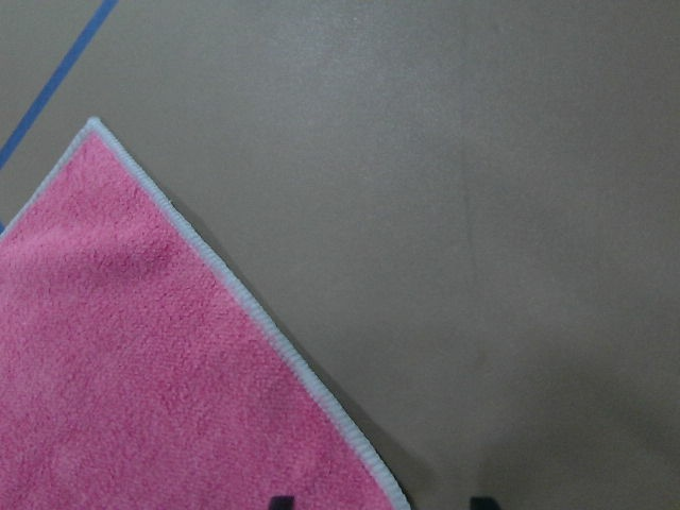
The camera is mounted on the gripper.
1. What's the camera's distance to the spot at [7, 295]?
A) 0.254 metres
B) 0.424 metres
A
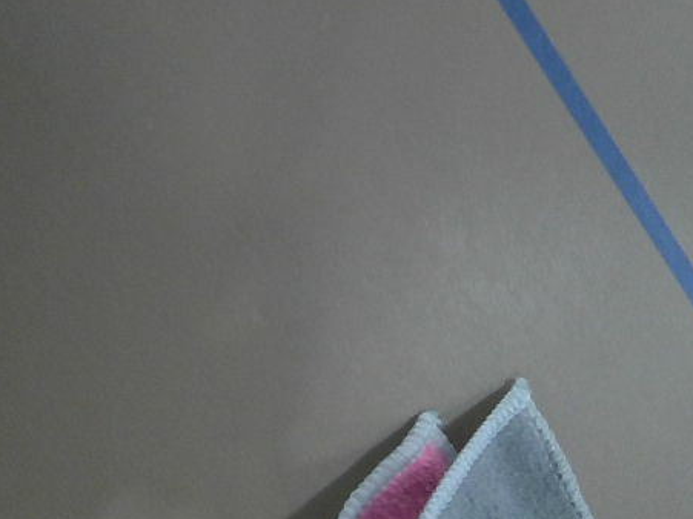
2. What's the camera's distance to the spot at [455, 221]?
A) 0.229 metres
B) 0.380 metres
A
